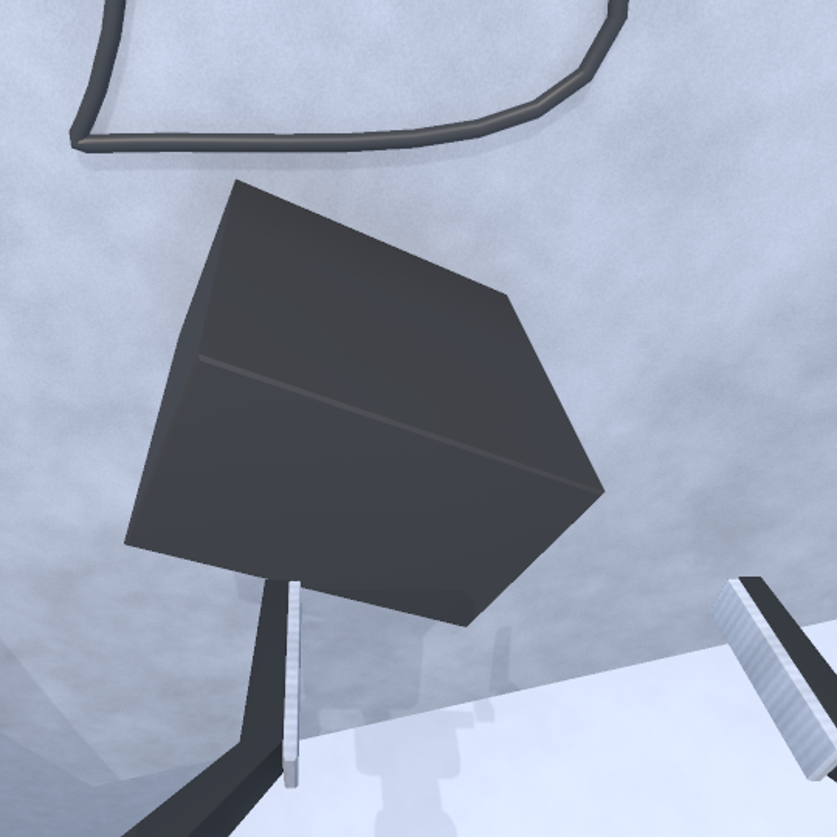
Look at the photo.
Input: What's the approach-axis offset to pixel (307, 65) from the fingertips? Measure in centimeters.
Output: 12.3 centimeters.
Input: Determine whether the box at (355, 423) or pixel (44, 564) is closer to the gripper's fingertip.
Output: The box.
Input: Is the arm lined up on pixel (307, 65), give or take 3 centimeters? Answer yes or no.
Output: No.
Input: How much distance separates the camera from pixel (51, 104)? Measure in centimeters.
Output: 18.2 centimeters.
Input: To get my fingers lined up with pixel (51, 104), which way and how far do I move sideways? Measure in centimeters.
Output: Left 11.1 centimeters.
